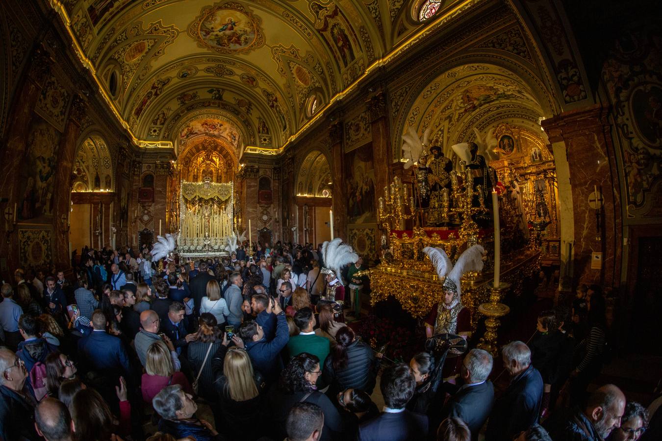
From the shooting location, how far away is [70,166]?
1031 cm

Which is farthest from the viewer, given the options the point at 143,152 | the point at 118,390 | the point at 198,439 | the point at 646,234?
the point at 143,152

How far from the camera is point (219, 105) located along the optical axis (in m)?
21.8

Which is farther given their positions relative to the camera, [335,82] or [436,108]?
[335,82]

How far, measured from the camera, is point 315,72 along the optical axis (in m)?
15.1

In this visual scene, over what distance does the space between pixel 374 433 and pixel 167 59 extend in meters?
19.1

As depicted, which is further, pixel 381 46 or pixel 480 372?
pixel 381 46

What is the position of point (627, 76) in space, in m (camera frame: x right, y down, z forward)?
(4.74, -2.30, 5.36)

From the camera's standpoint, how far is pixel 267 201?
837 inches

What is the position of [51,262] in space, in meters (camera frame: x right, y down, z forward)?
(-7.47, 1.12, 8.98)

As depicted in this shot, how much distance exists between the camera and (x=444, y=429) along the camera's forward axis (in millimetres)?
1629

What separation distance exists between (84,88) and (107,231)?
723 cm

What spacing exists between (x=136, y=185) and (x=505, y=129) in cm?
1974

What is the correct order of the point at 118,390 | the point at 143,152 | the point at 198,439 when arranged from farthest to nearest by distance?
the point at 143,152
the point at 118,390
the point at 198,439

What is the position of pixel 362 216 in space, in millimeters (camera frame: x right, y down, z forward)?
(1121, -132, 12086)

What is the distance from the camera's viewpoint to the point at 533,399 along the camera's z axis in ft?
7.52

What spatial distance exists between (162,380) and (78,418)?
793 mm

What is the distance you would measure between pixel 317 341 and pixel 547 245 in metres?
13.3

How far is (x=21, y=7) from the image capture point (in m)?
7.20

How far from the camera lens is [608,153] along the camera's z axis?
569 centimetres

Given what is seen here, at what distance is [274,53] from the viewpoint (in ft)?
53.6

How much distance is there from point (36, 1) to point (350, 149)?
9389mm

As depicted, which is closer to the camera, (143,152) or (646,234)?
(646,234)
